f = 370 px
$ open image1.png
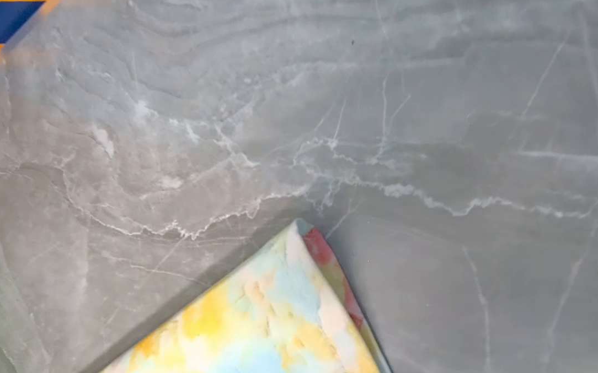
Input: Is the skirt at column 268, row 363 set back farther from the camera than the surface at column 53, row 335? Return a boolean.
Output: false
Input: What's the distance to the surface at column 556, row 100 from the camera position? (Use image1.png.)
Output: Roughly 12.0 centimetres.
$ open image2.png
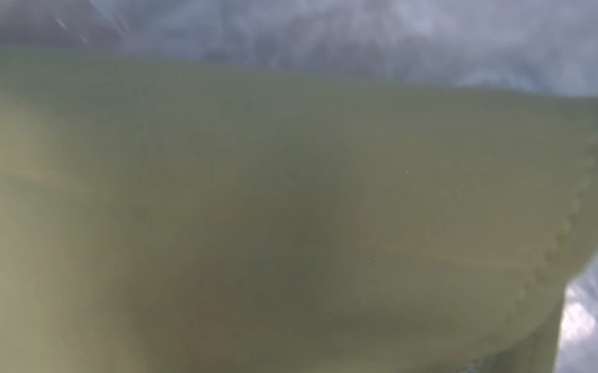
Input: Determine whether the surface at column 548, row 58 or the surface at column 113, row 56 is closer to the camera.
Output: The surface at column 548, row 58 is in front.
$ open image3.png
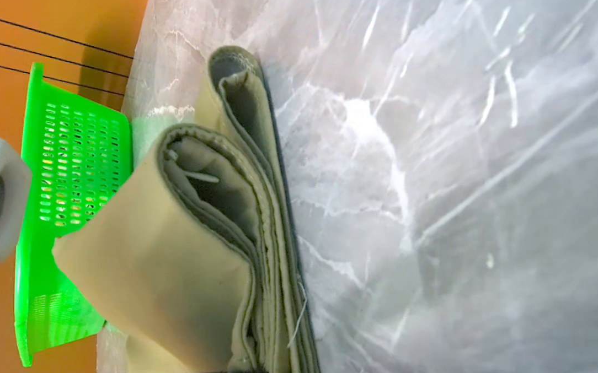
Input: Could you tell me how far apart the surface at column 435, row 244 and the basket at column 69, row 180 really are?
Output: Around 40.1 centimetres, point to point.
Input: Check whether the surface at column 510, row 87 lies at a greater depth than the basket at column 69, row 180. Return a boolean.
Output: false
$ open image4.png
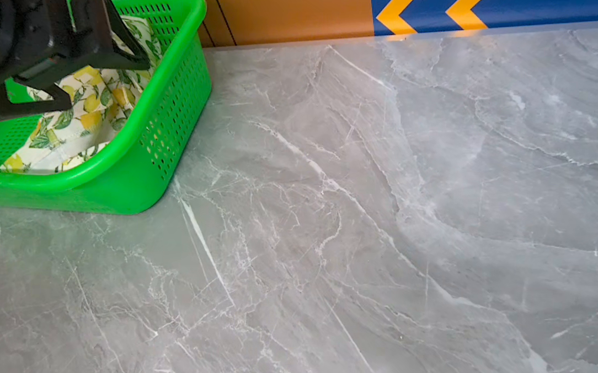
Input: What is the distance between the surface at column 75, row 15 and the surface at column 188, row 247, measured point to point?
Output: approx 18.9 centimetres
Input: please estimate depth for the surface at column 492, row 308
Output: About 25.0 centimetres from the camera.
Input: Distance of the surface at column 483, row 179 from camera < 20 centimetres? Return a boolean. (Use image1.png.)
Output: true
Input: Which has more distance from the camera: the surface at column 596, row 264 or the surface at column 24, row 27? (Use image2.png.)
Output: That would be the surface at column 24, row 27.
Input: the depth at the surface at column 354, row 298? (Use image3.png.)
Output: Close to 11.3 centimetres.
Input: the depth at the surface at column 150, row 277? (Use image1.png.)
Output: Roughly 19.6 centimetres.
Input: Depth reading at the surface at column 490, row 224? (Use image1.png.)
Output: The camera is 12.4 centimetres from the surface at column 490, row 224.
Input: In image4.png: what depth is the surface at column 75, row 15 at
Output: 29.9 centimetres or so.
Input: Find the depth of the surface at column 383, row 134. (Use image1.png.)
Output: Somewhere near 14.7 centimetres.
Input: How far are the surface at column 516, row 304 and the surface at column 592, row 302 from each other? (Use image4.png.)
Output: 4.9 centimetres or so.
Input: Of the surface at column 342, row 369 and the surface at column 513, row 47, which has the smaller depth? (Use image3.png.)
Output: That would be the surface at column 513, row 47.
